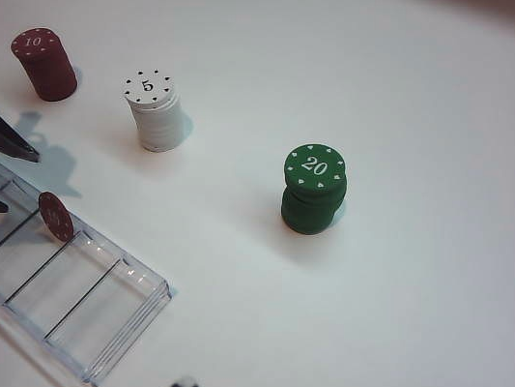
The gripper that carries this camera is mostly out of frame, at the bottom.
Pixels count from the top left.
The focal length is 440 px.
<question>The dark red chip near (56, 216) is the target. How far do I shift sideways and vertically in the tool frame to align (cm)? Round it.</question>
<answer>Left 12 centimeters and down 8 centimeters</answer>
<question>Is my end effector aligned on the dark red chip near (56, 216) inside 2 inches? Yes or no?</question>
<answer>No</answer>
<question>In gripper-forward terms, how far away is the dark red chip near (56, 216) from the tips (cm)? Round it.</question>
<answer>Approx. 20 centimeters</answer>
